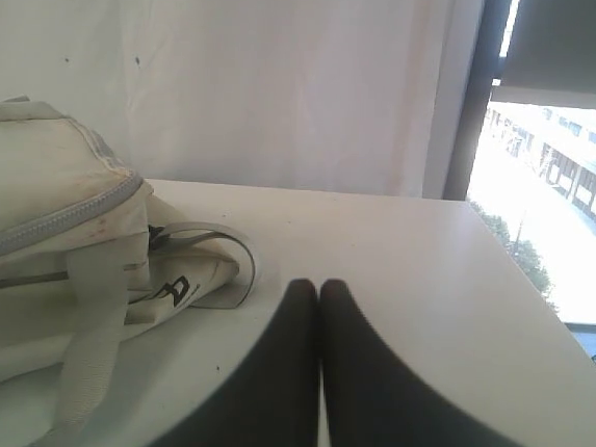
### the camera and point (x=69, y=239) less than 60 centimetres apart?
Yes

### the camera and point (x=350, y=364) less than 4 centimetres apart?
No

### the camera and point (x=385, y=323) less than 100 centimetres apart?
Yes

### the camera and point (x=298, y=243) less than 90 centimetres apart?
Yes

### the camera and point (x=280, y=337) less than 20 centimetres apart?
Yes

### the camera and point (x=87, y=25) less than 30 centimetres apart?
No

